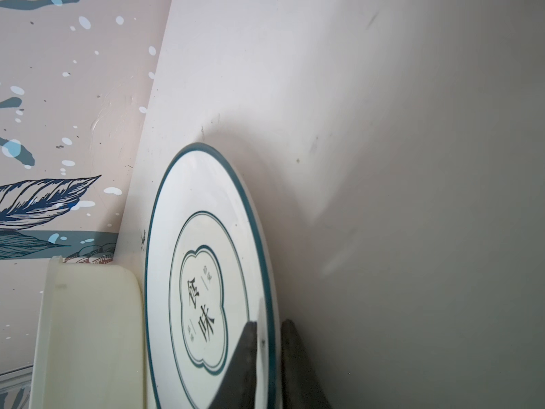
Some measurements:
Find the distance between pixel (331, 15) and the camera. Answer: Roughly 8.7 cm.
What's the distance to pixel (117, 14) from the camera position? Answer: Roughly 25.7 cm.
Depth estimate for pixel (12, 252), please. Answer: Roughly 42.4 cm.
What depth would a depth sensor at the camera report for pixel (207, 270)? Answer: Roughly 14.4 cm.
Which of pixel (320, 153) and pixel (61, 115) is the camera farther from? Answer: Pixel (61, 115).
